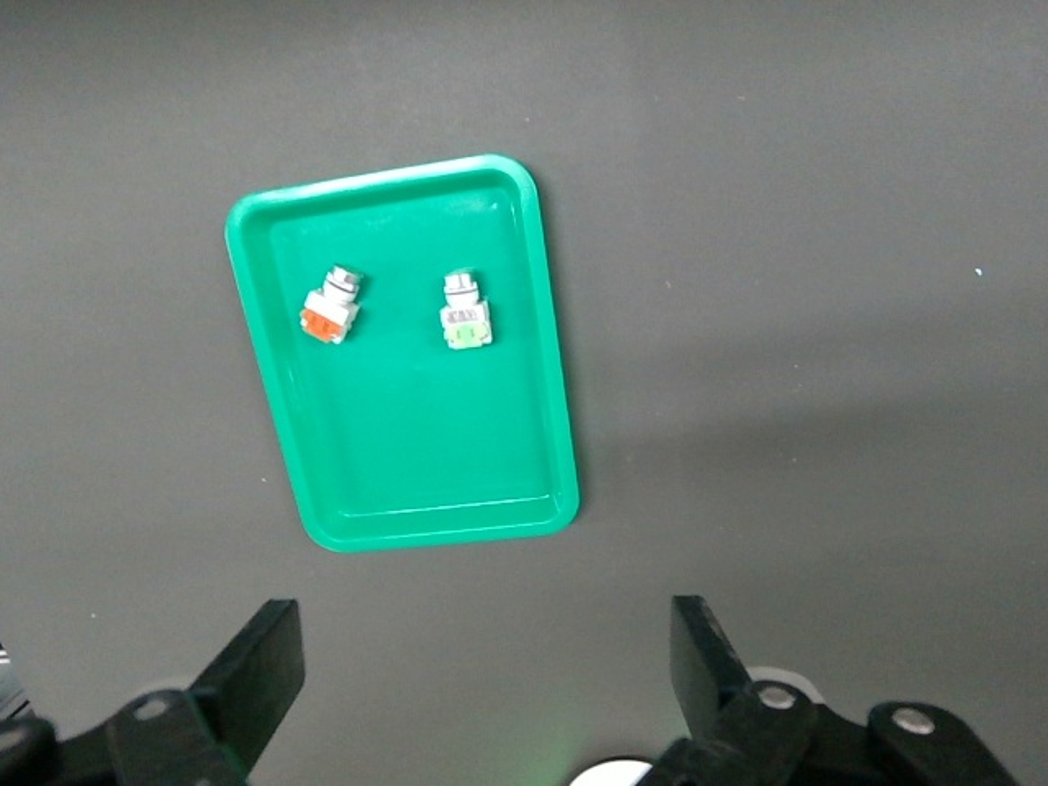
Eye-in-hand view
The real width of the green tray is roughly 26 centimeters.
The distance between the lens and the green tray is 59 centimeters.
